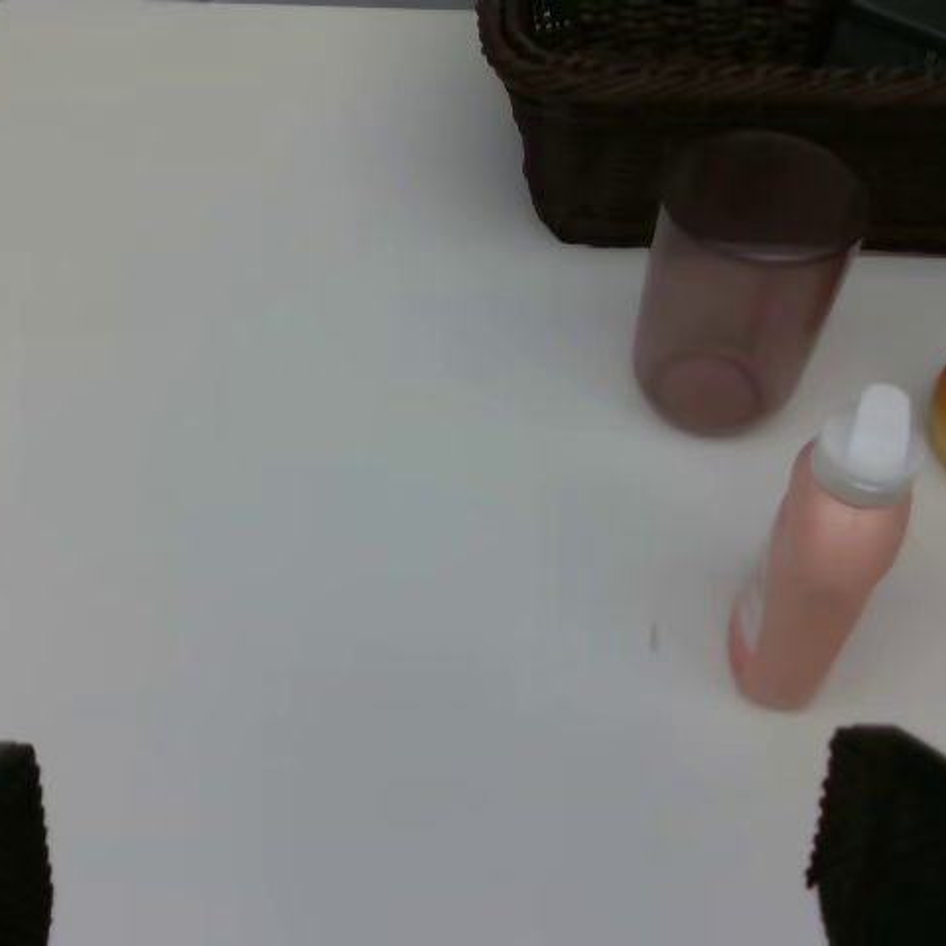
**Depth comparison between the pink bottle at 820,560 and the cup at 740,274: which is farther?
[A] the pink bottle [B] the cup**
[B] the cup

